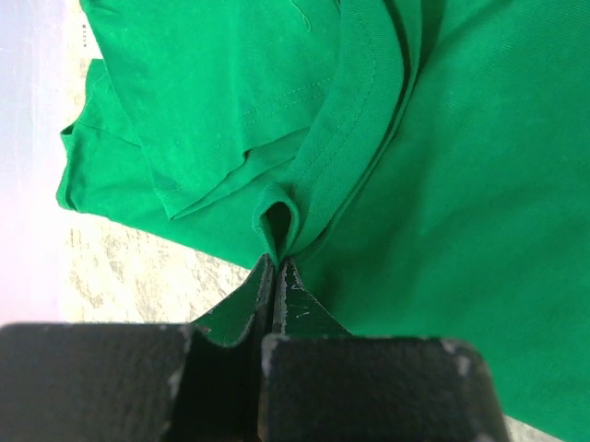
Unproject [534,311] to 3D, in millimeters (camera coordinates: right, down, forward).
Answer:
(99, 36, 147)

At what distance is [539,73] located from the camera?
0.133 m

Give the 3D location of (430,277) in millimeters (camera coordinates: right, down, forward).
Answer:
(62, 25, 164)

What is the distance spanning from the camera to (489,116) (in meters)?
0.143

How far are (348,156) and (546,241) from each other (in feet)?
0.285

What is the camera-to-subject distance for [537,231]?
14.3 centimetres

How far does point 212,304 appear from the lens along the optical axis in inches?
10.03

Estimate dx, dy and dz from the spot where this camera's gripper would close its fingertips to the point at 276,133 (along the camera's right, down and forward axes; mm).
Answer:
(-3, -65, 42)

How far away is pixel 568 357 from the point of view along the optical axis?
0.143 meters

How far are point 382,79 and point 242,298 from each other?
10.9 centimetres

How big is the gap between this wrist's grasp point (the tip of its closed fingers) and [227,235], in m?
0.090

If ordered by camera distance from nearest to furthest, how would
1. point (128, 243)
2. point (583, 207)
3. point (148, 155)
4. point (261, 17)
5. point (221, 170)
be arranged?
1. point (583, 207)
2. point (261, 17)
3. point (221, 170)
4. point (148, 155)
5. point (128, 243)

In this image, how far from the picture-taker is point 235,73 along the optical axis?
206 mm

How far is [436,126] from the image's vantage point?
15.2 centimetres

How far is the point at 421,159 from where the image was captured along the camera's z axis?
6.21 inches

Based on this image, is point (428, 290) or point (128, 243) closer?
point (428, 290)

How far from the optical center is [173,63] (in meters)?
0.236

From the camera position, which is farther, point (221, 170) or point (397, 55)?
point (221, 170)

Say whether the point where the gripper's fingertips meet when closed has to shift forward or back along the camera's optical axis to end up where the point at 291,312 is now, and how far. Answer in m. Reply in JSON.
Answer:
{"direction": "back", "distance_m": 0.061}

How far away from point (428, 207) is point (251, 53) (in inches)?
4.94

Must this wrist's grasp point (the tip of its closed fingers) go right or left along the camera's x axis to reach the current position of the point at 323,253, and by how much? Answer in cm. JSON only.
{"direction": "right", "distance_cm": 2.0}

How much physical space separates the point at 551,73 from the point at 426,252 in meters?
0.084

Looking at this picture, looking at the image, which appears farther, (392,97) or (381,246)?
(381,246)

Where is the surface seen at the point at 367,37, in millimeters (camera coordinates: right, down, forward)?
(31, -79, 152)

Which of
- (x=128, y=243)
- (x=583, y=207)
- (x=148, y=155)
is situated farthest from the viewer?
(x=128, y=243)

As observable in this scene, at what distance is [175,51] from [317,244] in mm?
166
